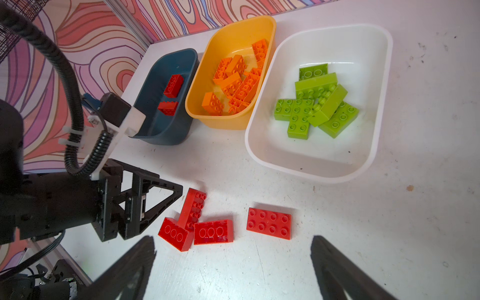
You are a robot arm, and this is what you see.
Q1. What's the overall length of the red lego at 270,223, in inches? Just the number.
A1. 2.5

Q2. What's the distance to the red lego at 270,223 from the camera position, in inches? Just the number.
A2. 9.7

